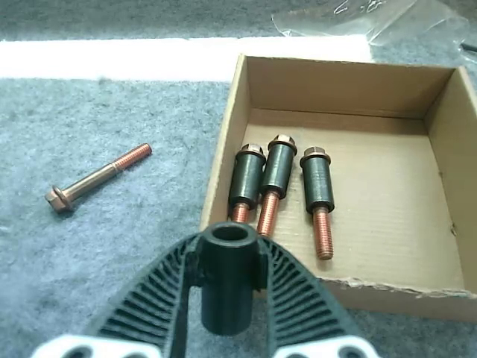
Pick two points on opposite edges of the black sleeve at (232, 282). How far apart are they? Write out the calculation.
True span: about 4.0 cm
Endpoints: (232, 222), (232, 335)
Span in pixels = 335 - 222 = 113 px
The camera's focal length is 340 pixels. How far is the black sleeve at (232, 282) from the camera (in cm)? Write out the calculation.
Distance from the camera = focal length * true span / span in pixels = 340 * 4.0 / 113 = 12.0 cm
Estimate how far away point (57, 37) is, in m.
0.339
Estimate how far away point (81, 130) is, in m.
0.265
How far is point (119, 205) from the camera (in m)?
0.225
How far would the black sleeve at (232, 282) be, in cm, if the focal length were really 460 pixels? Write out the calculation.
Distance from the camera = focal length * true span / span in pixels = 460 * 4.0 / 113 = 16.3 cm
